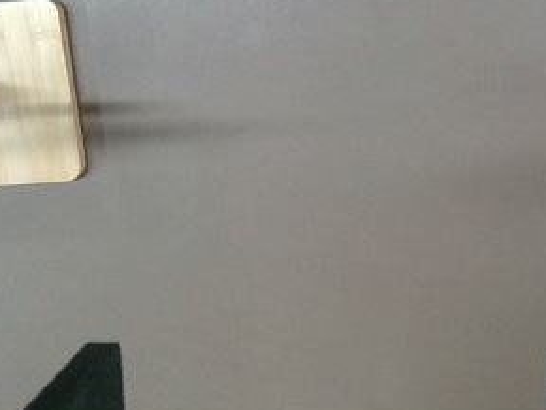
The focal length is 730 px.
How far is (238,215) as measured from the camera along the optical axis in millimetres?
670

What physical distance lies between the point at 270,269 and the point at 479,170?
0.209 metres

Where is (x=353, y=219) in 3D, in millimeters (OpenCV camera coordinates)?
(72, 12, 655)

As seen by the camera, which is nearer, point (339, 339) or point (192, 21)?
point (192, 21)

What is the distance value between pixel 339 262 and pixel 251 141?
135 millimetres

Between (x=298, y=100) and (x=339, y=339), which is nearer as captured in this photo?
(x=298, y=100)

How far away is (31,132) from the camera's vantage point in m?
0.668

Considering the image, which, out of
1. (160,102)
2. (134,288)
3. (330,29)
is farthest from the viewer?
(134,288)

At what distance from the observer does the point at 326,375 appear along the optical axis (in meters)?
0.701

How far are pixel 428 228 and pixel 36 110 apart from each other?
0.357 meters

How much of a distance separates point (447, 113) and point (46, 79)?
0.346 meters

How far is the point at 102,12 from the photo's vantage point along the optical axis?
63.8 centimetres

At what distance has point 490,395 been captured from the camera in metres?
0.682

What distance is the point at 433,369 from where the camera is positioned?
683 mm

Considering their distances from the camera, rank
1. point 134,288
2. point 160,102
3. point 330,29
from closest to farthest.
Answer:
1. point 330,29
2. point 160,102
3. point 134,288

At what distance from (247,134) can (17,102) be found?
0.199 metres

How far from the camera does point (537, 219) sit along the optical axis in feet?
2.062

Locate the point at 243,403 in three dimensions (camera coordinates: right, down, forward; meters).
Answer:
(-0.024, 0.184, 0.722)

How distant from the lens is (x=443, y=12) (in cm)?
59.1

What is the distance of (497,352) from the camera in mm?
669

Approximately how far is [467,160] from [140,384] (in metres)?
0.371

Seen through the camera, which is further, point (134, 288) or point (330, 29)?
point (134, 288)

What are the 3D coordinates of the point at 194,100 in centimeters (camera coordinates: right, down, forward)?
(-6.7, -9.2, 64.7)
